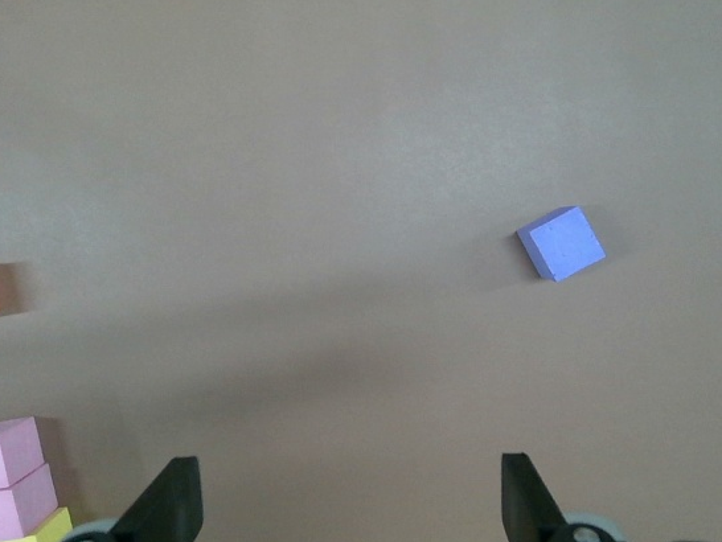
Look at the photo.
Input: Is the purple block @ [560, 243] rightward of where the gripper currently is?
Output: Yep
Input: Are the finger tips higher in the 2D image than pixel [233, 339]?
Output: Nope
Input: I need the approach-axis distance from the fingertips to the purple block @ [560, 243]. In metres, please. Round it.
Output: 0.38
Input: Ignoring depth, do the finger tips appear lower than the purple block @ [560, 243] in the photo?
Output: Yep
